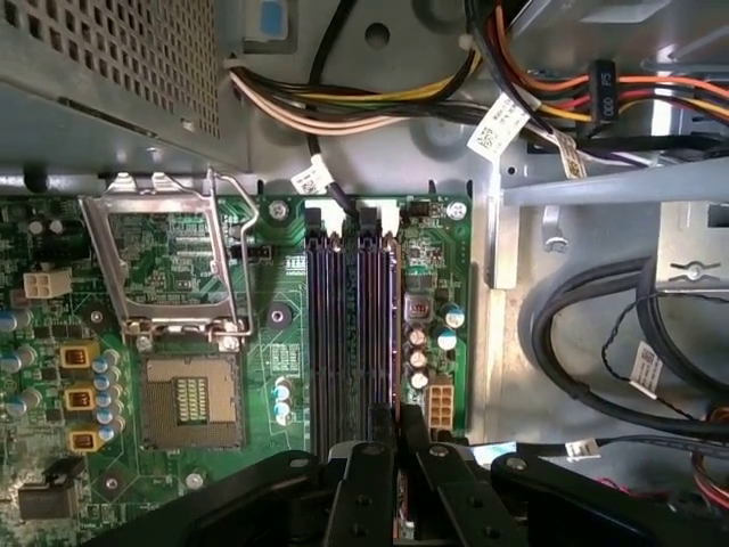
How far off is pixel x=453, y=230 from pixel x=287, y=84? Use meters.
0.085 meters.
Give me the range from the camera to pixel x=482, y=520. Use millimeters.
80 millimeters.
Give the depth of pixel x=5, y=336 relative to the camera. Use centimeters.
18.4 centimeters.
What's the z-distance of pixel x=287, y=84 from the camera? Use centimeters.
16.4 centimeters.
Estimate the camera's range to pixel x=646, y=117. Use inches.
7.2 inches.
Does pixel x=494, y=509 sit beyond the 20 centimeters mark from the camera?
No.
